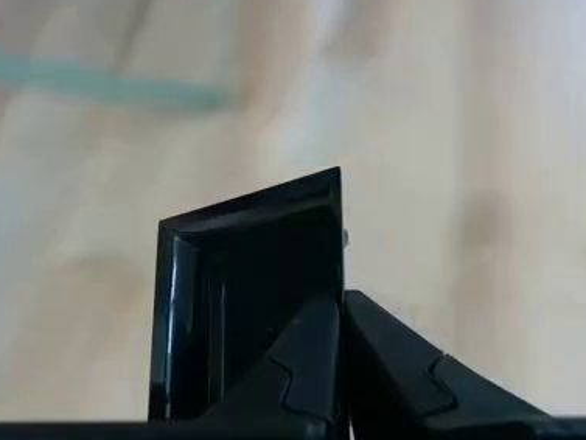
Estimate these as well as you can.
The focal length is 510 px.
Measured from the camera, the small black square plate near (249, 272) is 12.5cm away.
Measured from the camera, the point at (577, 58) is 28.8cm away.
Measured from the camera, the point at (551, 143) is 26.2cm away.
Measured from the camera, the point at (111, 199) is 23.0cm away.
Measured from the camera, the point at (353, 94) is 26.5cm away.
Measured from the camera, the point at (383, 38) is 28.2cm away.
